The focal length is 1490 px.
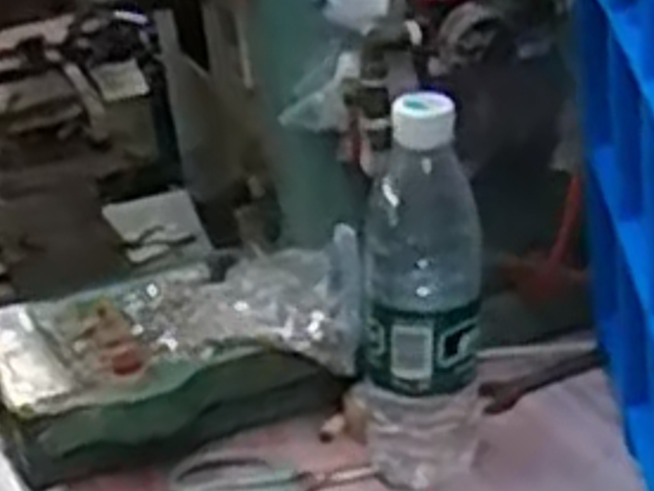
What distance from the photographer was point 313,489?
881mm

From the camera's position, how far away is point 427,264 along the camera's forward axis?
0.83 metres

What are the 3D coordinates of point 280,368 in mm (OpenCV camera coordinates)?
(-28, 76, 917)

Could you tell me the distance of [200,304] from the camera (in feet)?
3.16

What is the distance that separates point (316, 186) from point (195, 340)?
12.2cm

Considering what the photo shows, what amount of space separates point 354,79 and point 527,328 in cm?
24.3

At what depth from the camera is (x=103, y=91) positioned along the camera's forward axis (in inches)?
40.85

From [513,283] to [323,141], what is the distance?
0.19 m

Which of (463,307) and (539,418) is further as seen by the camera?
(539,418)

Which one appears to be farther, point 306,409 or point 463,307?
point 306,409

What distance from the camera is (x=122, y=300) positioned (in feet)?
3.23

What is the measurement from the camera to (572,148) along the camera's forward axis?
36.82 inches

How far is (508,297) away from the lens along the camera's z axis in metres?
1.02

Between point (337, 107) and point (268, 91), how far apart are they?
54 millimetres

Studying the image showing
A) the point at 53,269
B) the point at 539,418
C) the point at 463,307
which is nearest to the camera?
the point at 463,307

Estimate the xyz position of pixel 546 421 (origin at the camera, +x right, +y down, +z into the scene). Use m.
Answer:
(0.137, 0.109, 0.921)

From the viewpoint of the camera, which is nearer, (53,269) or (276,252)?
(276,252)

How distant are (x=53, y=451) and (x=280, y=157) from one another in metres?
0.22

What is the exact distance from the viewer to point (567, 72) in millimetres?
931

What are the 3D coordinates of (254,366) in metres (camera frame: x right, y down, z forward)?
(-0.044, 0.073, 0.907)

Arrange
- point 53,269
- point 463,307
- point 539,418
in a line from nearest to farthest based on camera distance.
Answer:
point 463,307, point 539,418, point 53,269

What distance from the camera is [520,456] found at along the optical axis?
884 mm

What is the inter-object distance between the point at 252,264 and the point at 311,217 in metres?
0.06
